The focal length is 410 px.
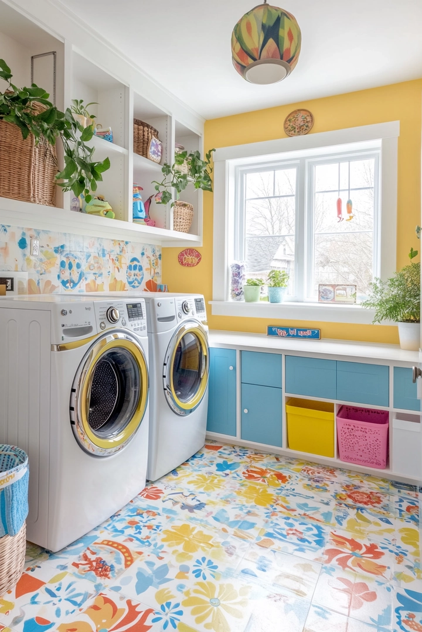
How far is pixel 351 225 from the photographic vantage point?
305 cm

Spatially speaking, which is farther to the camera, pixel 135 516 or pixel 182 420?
pixel 182 420

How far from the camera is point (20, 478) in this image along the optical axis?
1561 mm

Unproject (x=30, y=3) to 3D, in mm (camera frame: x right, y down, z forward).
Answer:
(-845, -1469, 1899)

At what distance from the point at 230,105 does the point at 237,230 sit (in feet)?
3.16

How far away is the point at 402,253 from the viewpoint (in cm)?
277

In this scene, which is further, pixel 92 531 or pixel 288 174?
pixel 288 174

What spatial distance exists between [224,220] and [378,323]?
4.75ft

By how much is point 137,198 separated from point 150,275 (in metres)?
0.81

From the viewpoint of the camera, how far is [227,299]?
3436mm

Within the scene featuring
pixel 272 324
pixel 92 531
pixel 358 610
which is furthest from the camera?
pixel 272 324

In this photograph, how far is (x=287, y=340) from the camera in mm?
2967

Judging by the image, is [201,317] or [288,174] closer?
[201,317]

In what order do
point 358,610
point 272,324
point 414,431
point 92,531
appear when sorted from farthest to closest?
point 272,324
point 414,431
point 92,531
point 358,610

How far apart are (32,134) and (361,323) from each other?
233cm

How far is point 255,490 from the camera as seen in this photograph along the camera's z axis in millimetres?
2295

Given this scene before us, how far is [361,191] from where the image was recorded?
3.02 meters

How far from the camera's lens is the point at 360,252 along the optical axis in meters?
3.03

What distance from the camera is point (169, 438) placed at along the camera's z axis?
2.40 meters

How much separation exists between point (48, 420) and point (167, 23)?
2.08 meters

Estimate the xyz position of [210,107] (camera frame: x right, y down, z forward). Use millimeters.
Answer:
(-7, -1629, 3158)

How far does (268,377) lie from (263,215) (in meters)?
1.41

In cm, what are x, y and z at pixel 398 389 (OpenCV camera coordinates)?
(109, 43, 235)
